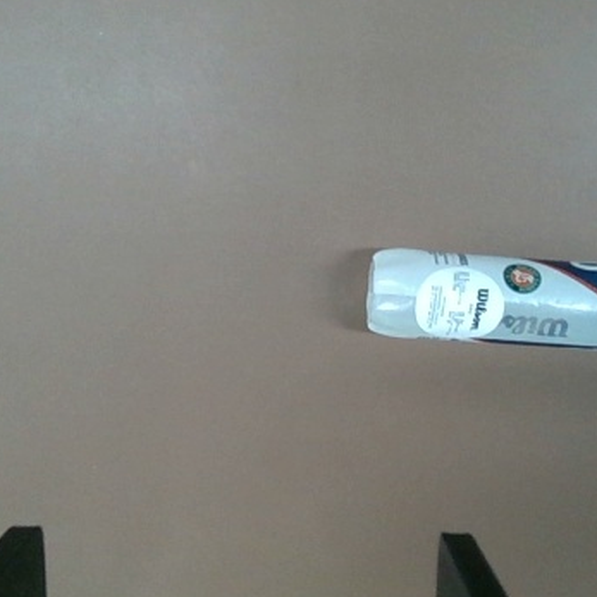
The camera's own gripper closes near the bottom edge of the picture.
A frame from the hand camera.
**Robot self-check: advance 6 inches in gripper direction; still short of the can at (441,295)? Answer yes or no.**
yes

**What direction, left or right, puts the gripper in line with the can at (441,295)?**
right

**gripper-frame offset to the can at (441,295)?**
right by 5.3 inches / up by 1.9 inches / forward by 14.7 inches

